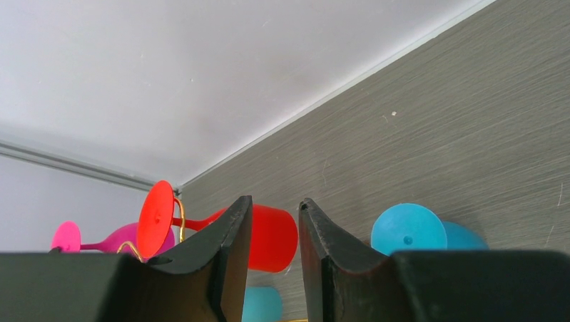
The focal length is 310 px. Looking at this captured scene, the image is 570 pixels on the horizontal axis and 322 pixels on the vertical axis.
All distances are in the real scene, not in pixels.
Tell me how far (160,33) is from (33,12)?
0.616ft

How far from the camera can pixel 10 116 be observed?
66.5 cm

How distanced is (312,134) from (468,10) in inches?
13.64

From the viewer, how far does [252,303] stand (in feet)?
1.803

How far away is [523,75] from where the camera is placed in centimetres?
42.9

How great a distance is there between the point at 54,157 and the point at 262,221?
74.3 centimetres

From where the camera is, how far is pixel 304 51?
0.581 metres

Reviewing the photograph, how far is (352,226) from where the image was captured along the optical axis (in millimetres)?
535

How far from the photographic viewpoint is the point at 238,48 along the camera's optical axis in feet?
1.850

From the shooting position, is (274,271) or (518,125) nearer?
(274,271)

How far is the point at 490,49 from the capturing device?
1.545ft

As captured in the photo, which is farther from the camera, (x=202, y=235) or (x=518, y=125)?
(x=518, y=125)

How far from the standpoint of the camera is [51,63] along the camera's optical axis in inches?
21.90

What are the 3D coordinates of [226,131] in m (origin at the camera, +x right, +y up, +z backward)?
(-0.148, 0.074, -0.777)

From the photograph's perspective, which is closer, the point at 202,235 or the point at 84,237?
the point at 202,235

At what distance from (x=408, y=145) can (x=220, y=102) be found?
40.0 centimetres

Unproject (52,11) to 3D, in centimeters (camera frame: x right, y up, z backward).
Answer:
(-36.4, 23.4, -47.5)
